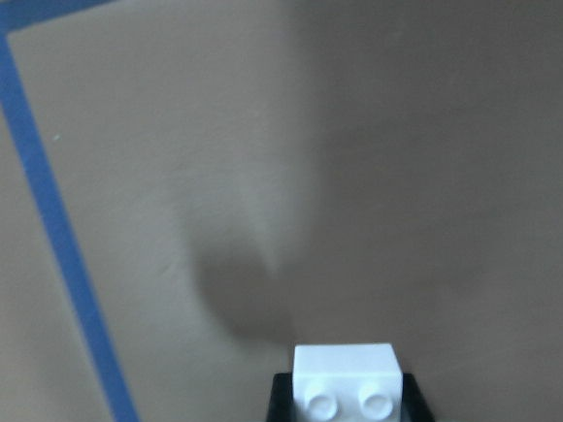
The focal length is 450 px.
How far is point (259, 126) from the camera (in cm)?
17.5
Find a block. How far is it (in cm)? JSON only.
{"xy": [347, 385], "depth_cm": 13.4}
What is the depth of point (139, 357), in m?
0.190
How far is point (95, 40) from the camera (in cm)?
17.3
